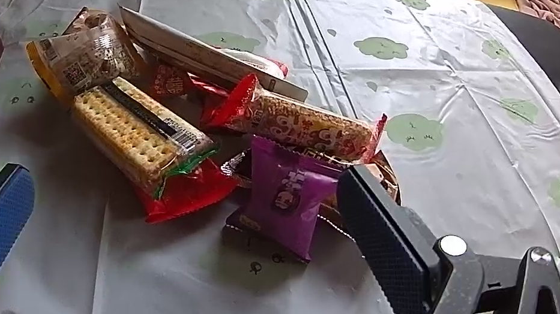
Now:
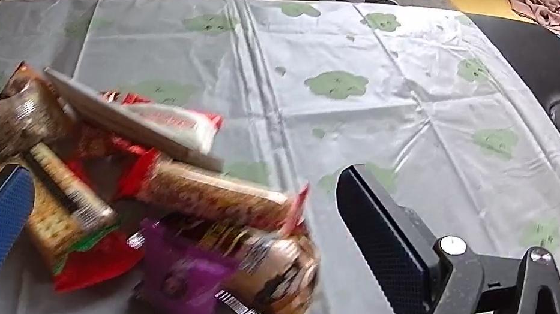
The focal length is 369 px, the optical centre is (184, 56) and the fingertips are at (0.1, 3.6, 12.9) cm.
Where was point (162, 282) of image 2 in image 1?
[274, 196]
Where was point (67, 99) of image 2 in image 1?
[143, 38]
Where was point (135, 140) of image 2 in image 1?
[216, 77]
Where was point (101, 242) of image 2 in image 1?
[197, 168]
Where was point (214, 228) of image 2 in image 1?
[307, 152]
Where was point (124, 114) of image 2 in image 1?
[210, 49]
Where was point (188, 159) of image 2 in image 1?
[275, 90]
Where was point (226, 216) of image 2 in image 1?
[318, 140]
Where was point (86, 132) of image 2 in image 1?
[163, 71]
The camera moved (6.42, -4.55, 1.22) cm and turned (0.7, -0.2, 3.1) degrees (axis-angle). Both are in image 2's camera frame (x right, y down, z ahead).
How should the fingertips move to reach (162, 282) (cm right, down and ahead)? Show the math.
Same point in image 1: (274, 196)
Lens distortion: too large to triangulate
Depth by eye: about 17.2 cm
Right of the camera: about -1.2 cm
Down from the camera: about 12.2 cm
From the fingertips = (right, down, depth) - fingertips = (-1.2, 12.2, 17.2) - (0.1, 3.6, 12.9) = (-1.3, 8.6, 4.3) cm
Between the fingers? no
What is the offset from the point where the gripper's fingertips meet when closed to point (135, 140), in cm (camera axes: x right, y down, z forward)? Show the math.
Same point in image 1: (216, 77)
Lens distortion: small
With the camera's turn undone = (216, 77) rotated by (-0.7, 0.2, -3.1) degrees = (219, 80)
Parallax in x = 219 - 135 = 84 px
Pixels from centre = 219 - 184 = 35 px
Depth = (focal length * move right - pixels from centre * move ahead) / parallax = (369 * 6.42 - 35 * 1.22) / 84 = (2368.98 - 42.7) / 84 = 2326.28 / 84 = 27.7 cm
Right of the camera: about -3.7 cm
Down from the camera: about 6.5 cm
From the fingertips = (right, down, depth) - fingertips = (-3.7, 6.5, 27.7) - (0.1, 3.6, 12.9) = (-3.8, 2.9, 14.8) cm
Between the fingers? no
